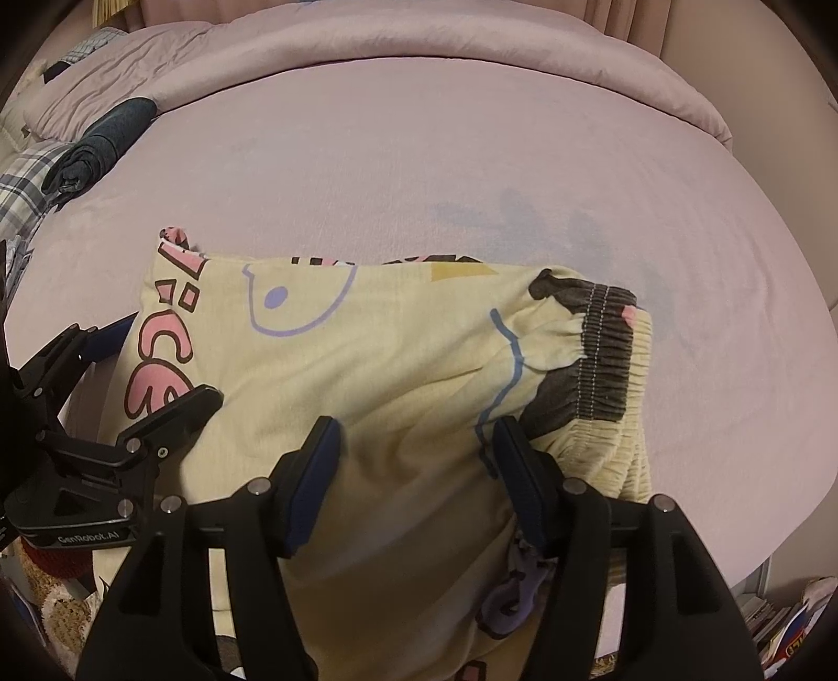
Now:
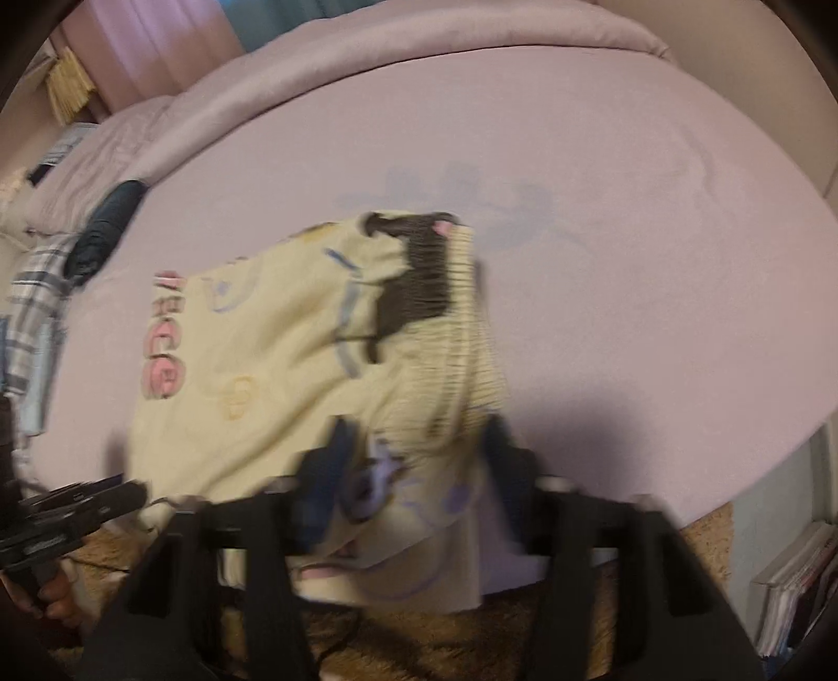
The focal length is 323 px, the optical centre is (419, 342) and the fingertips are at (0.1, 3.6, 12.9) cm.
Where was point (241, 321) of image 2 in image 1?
[307, 363]
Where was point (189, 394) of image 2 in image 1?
[209, 443]
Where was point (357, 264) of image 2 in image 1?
[512, 331]
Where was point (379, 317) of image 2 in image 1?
[539, 408]
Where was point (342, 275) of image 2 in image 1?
[493, 342]
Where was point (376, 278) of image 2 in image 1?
[541, 359]
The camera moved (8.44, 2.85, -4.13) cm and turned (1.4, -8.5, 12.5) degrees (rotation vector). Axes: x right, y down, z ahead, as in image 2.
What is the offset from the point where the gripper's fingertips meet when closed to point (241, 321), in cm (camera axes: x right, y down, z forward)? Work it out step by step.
Match in image 1: (307, 363)
Lens distortion: too large to triangulate
Estimated depth ≈ 16.4 cm
Right of the camera ≈ -10.1 cm
Down from the camera ≈ -1.2 cm
From the fingertips = (right, down, depth) − fingertips = (-10.1, -1.2, 16.4) − (0.1, 3.6, 12.9) = (-10.2, -4.8, 3.5) cm
Is that point where the fingertips would close? no
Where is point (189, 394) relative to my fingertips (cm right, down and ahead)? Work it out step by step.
Match in image 1: (209, 443)
Lens distortion: too large to triangulate
Estimated depth ≈ 15.4 cm
Right of the camera ≈ -13.6 cm
Down from the camera ≈ 3.1 cm
From the fingertips = (right, down, depth) − fingertips = (-13.6, 3.1, 15.4) − (0.1, 3.6, 12.9) = (-13.7, -0.5, 2.5) cm
Is that point where the fingertips would close? no
